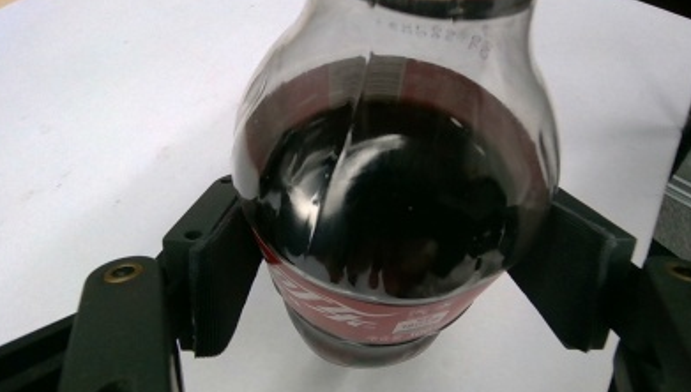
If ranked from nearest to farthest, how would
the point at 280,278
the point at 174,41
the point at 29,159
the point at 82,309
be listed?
the point at 82,309, the point at 280,278, the point at 29,159, the point at 174,41

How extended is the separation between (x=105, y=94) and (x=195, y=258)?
0.817 ft

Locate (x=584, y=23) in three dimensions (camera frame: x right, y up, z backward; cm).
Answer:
(21.4, 15.4, -33.5)

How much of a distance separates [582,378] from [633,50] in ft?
0.934

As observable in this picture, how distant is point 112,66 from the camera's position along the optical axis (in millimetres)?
278

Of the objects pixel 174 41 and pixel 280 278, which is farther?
pixel 174 41

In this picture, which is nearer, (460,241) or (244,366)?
(460,241)

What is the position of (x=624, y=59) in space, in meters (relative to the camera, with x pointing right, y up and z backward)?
(0.233, 0.114, -0.313)

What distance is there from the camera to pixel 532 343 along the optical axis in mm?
191

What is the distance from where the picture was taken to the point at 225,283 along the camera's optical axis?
82 millimetres

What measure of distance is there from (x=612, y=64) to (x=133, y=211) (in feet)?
1.219

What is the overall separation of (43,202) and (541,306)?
0.256 metres

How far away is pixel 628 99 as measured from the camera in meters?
0.287

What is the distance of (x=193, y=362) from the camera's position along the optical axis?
0.592 ft

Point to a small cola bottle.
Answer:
(393,200)

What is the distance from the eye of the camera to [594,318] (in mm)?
77

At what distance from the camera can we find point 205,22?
31.0 cm

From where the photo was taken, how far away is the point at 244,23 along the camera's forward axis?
0.312m
